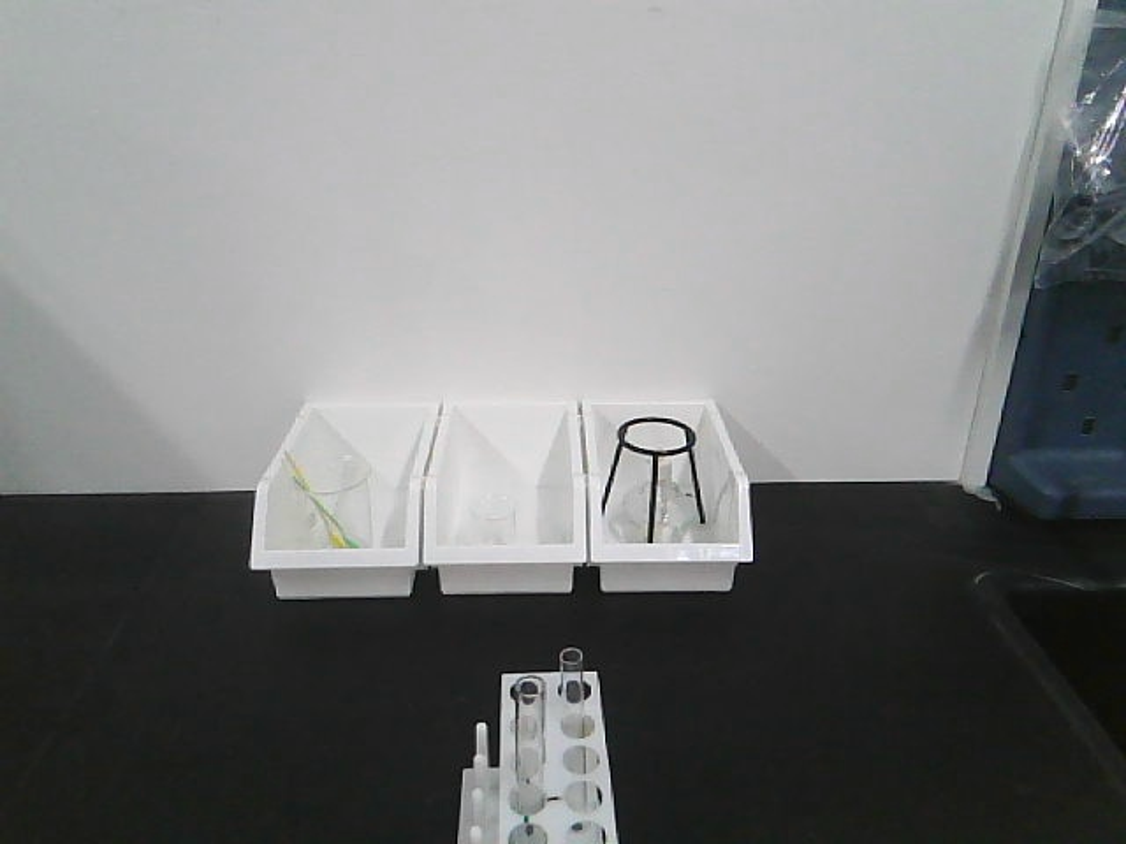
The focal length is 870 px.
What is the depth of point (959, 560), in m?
0.914
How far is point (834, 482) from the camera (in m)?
1.052
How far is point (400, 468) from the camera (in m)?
1.013
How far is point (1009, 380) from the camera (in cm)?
98.3
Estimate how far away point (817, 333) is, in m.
0.971
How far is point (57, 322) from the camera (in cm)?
93.9
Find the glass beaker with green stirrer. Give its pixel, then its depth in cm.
(340, 493), 100.3 cm
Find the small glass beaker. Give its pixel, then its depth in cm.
(491, 516), 96.6 cm
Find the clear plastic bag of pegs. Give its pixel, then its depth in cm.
(1084, 241), 84.0 cm
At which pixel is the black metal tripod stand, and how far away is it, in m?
(687, 447), 0.996 m
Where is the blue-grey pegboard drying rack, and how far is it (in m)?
(1060, 449), 1.008 m
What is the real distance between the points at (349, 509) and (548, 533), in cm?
22.7
